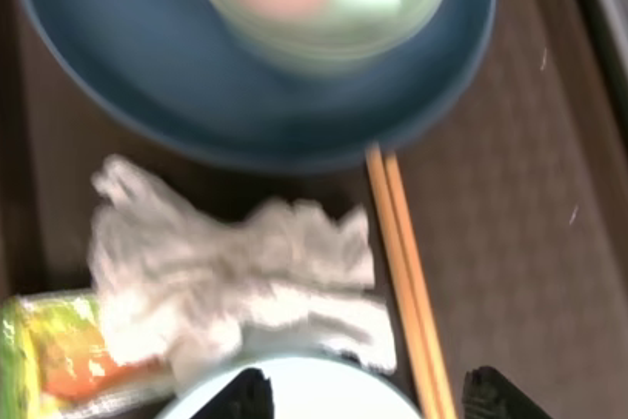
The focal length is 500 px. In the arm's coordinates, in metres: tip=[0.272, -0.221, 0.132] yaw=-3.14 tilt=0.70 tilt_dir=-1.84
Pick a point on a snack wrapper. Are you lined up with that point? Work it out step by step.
Snack wrapper: at (63, 385)
Going straight down, the gripper lands at: (299, 357)
Offset right in the image ~ -0.089 m
Offset up in the image ~ -0.012 m
Image right, in the arm's axes = (cos(yaw), sin(yaw)) = (cos(-3.14), sin(-3.14)) = (-1.000, -0.002)
Image up, in the arm's axes = (-sin(yaw), cos(yaw)) = (0.002, -1.000)
Move = offset right * image right + offset up * image up = -0.089 * (-1.000, -0.002) + (-0.012) * (0.002, -1.000) = (0.089, 0.012) m
Goal = tip + move = (0.272, -0.221) + (0.089, 0.012) = (0.361, -0.209) m
Length of the move = sqrt(0.089**2 + 0.012**2) = 0.090 m
Lined up (within 0.02 m)? 0.090 >= 0.02, so no
